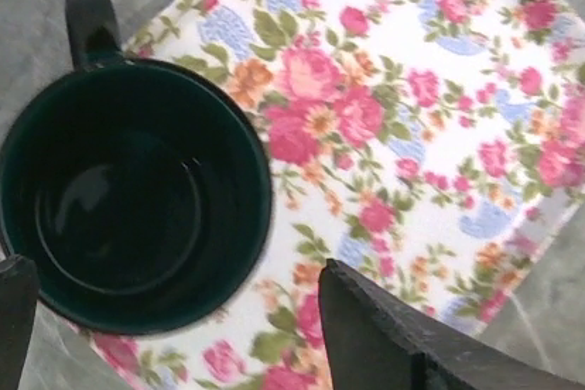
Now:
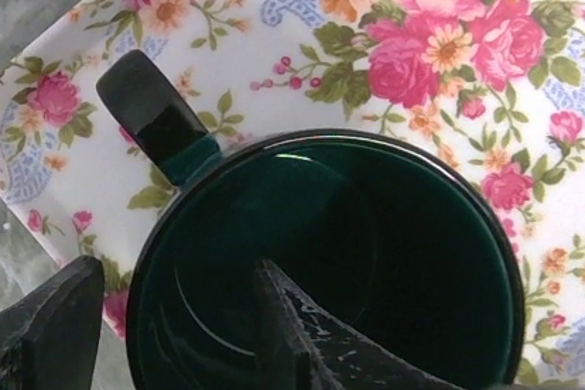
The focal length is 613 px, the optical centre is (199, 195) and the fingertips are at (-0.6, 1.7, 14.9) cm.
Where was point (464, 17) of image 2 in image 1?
[327, 100]
